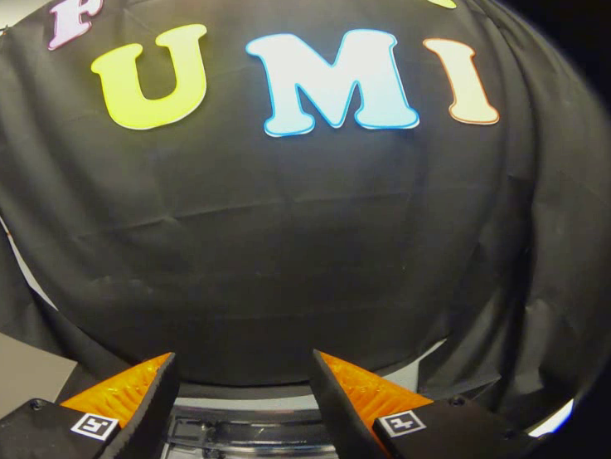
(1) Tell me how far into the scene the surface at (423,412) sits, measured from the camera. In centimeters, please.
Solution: The depth is 6.9 centimeters.
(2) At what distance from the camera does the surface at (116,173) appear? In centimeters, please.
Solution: Roughly 56.0 centimeters.
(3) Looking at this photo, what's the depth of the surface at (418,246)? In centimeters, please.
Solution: Approximately 72.3 centimeters.
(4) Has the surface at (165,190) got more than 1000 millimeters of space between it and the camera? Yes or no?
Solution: No.
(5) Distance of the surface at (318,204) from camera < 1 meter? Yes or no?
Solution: Yes.
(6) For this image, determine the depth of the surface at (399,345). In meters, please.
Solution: I'd estimate 0.921 meters.
